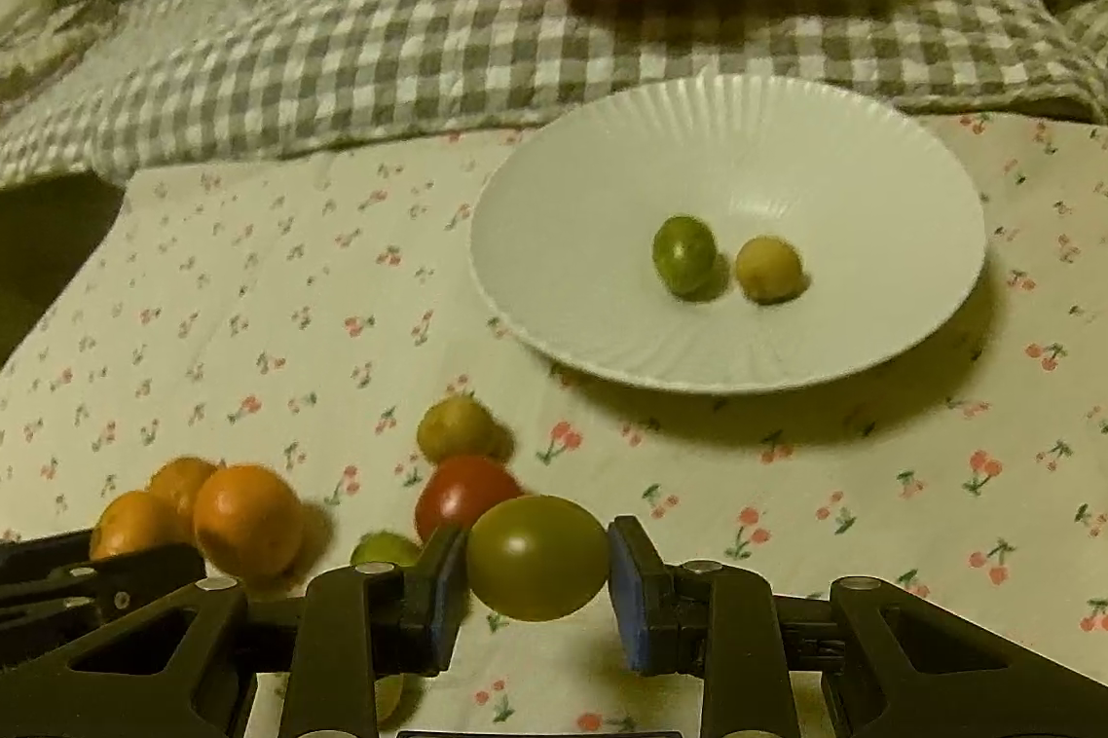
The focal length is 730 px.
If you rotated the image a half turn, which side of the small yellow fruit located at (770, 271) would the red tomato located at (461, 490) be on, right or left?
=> right
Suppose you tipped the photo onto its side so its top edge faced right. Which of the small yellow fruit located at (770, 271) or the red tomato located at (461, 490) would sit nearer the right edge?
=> the small yellow fruit
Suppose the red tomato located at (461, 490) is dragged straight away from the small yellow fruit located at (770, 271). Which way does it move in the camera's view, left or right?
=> left
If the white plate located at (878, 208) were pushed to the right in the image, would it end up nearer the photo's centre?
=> no
